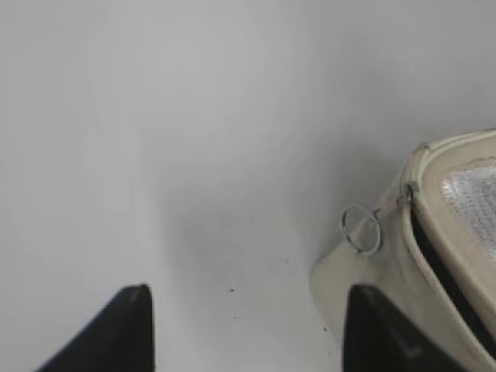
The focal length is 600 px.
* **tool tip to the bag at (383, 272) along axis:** 18cm
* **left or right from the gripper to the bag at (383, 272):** right
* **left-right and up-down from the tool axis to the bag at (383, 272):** right 8cm and down 9cm
